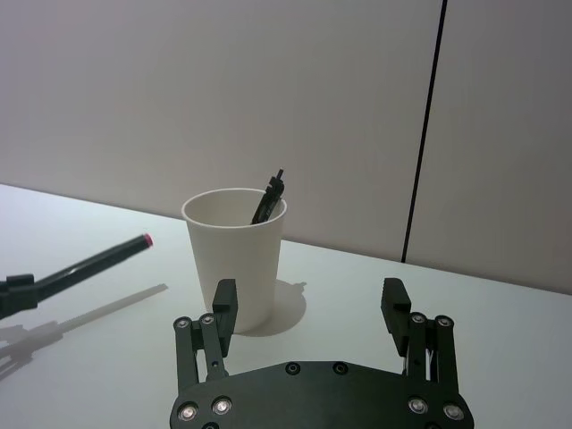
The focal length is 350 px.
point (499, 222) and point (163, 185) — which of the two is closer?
point (499, 222)

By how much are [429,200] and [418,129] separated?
0.083 m

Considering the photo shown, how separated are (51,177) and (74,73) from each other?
0.683 ft

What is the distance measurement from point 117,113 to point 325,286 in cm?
39.1

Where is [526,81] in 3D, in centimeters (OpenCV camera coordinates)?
(22.5, -12.5, 32.7)

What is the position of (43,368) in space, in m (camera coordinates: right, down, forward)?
(-0.196, 0.124, 0.279)

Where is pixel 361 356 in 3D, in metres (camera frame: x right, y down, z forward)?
(0.063, 0.120, 0.297)

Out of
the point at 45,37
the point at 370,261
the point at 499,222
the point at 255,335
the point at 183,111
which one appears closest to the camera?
the point at 255,335

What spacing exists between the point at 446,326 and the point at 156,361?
0.776 feet

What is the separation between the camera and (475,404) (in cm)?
25.7

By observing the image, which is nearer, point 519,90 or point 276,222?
point 276,222

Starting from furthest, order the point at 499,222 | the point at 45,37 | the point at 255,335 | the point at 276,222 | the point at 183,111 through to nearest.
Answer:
the point at 45,37
the point at 183,111
the point at 499,222
the point at 255,335
the point at 276,222

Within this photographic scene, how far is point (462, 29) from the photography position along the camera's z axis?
328 mm

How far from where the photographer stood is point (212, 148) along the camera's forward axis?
0.479 meters

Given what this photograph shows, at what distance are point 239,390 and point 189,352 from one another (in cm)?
3.6

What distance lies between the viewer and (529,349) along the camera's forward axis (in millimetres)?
308

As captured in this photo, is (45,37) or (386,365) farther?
(45,37)

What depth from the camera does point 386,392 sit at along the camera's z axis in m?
0.108

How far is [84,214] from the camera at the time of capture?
1.824 feet

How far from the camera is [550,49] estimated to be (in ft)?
1.022

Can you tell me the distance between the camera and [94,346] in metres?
0.301

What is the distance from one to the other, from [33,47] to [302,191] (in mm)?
460

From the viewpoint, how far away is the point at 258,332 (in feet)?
1.052
